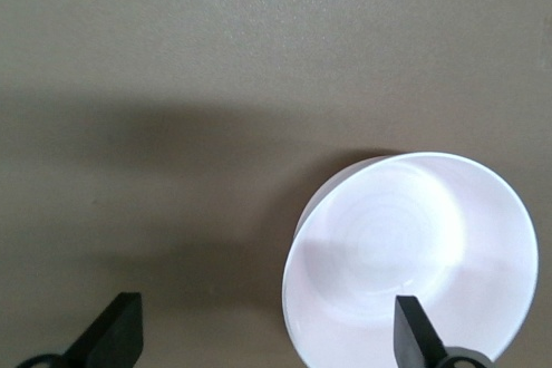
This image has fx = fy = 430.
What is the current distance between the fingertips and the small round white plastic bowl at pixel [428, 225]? approximately 119mm
